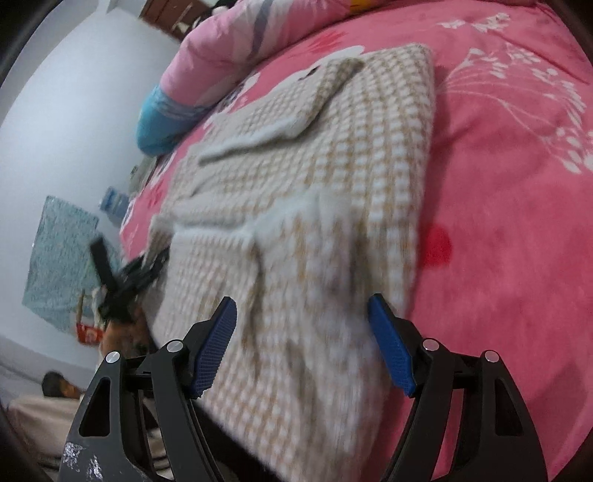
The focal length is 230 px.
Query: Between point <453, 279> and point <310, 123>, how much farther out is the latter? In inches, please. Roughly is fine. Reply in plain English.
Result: 3 inches.
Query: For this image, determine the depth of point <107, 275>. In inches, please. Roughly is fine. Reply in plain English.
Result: 9 inches, roughly.
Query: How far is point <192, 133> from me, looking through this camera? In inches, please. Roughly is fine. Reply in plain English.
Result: Approximately 26 inches.
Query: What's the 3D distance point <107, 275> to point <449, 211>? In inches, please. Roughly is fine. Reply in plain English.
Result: approx 15 inches
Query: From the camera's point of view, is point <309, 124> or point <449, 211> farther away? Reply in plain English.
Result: Point <309, 124>, it's more distant.
